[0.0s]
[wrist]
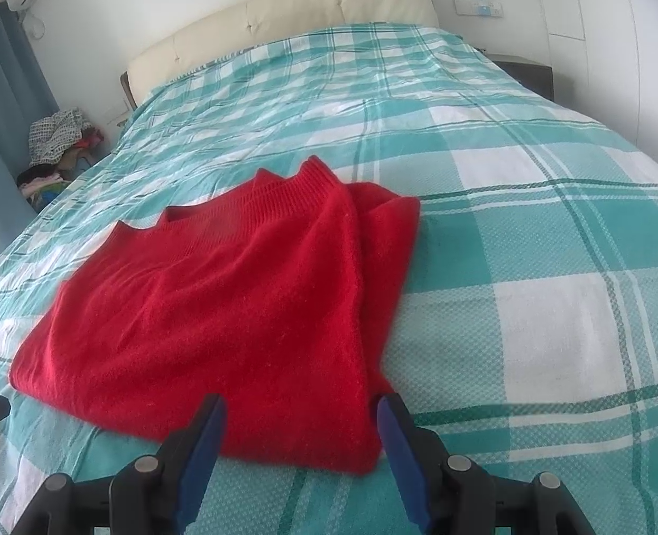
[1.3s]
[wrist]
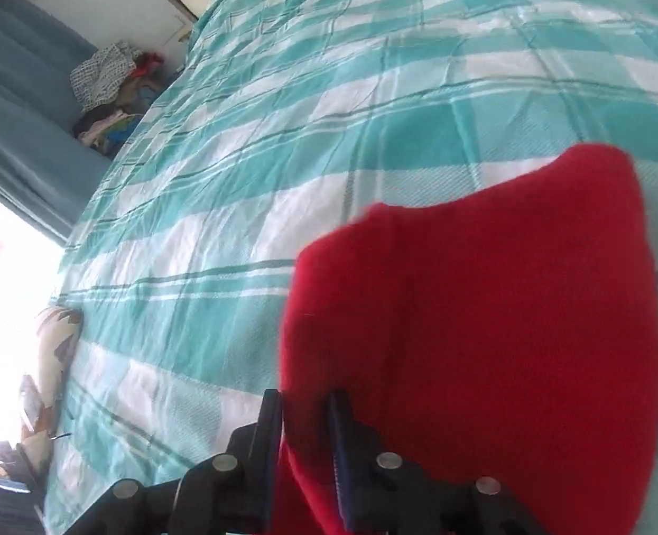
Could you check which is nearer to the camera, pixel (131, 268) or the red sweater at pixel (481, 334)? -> the red sweater at pixel (481, 334)
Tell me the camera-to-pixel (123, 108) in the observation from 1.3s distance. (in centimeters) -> 151.6 centimeters
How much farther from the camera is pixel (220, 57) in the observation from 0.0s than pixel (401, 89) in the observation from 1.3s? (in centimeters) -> 96.8 centimeters
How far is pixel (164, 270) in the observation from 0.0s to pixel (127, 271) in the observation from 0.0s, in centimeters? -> 7.2 centimeters
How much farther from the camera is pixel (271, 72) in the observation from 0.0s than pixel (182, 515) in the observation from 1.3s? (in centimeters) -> 107.9 centimeters
